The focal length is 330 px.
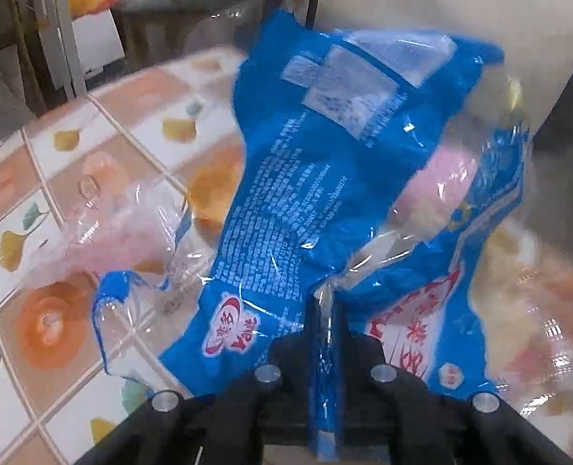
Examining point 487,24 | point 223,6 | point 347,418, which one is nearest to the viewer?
point 347,418

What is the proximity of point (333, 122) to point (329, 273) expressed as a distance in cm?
6.3

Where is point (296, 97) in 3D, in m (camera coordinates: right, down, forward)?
(0.003, -0.057, 0.131)

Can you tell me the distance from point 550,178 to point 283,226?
1.450 meters

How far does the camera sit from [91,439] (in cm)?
14.4

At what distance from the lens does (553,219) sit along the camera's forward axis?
918 mm

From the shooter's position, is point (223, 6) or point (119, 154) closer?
point (119, 154)

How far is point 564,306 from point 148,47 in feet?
5.119

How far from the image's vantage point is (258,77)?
0.430 ft

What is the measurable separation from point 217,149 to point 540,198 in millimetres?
1224

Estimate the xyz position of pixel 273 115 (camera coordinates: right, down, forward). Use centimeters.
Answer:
(-0.6, -5.0, 13.6)

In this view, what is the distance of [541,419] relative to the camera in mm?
154

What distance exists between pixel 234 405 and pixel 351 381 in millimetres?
32

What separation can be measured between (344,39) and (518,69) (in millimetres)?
1344

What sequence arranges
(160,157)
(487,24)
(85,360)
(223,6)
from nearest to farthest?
(85,360)
(160,157)
(223,6)
(487,24)

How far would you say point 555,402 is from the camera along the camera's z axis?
15.9 cm

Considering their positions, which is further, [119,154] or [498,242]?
[119,154]

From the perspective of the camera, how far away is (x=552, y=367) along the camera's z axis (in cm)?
17.6

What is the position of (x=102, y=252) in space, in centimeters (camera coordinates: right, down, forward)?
(-14.5, 1.6, 23.0)

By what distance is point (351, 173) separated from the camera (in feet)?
0.441

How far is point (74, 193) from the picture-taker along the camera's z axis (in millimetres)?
264

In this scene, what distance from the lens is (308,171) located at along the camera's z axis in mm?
138

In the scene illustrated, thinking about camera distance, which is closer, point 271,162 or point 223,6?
point 271,162
